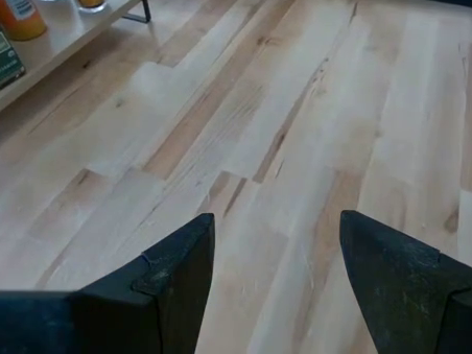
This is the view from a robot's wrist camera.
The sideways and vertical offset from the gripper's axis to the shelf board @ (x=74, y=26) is 0.225m left and 0.079m up.
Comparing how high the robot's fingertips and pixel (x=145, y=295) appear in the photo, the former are higher.
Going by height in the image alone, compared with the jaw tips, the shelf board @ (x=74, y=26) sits higher.
